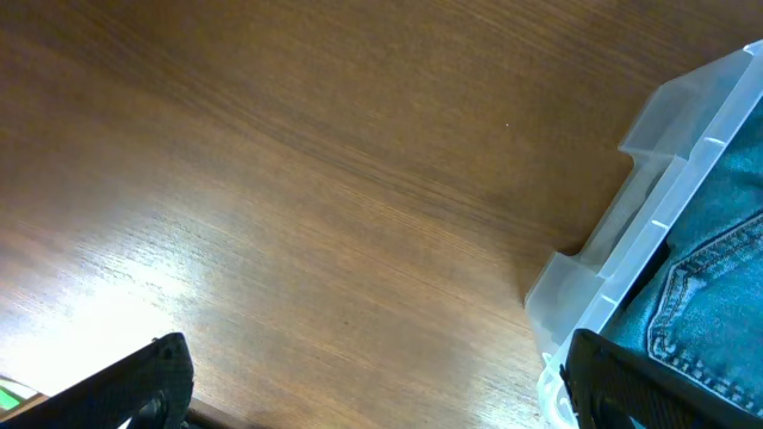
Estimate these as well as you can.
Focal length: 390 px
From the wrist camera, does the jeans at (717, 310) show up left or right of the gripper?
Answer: right
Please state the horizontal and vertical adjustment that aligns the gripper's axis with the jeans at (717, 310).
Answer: 0.201 m to the right, 0.080 m down
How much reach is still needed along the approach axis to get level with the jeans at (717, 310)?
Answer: 0.111 m
